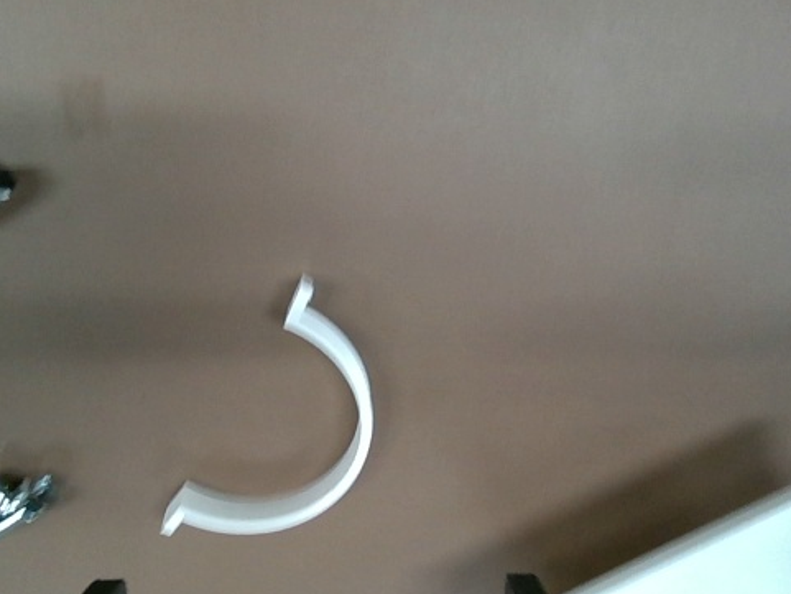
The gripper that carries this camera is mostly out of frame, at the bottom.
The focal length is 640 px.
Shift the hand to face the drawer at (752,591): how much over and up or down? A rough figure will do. 0.27 meters right and 0.12 meters down.
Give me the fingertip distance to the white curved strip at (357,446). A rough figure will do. Close to 0.25 meters.
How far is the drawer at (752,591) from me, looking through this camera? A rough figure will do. It's 0.42 meters away.
